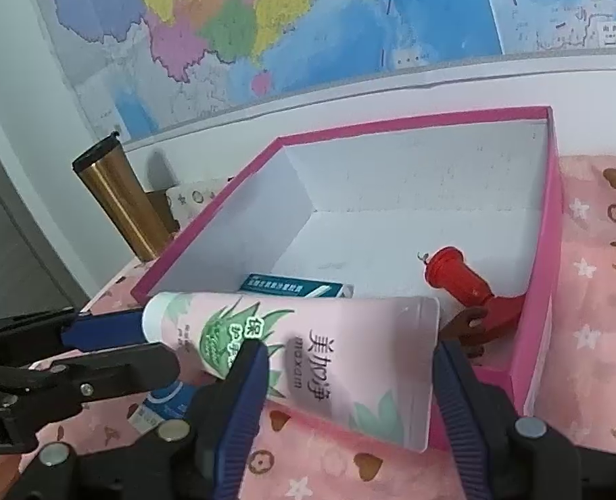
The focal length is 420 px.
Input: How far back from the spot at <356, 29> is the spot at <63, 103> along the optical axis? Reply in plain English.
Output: by 16.0 inches
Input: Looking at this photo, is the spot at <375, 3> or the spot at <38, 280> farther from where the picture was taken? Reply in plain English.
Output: That would be the spot at <38, 280>.
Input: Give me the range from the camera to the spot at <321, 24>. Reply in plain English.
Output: Somewhere near 14.7 inches.
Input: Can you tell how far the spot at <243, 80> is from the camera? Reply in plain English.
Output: The camera is 18.7 inches from the spot at <243, 80>.
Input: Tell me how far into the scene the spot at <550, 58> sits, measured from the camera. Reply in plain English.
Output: Around 10.9 inches.
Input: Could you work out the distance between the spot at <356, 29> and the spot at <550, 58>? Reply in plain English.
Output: That's roughly 7.2 inches.
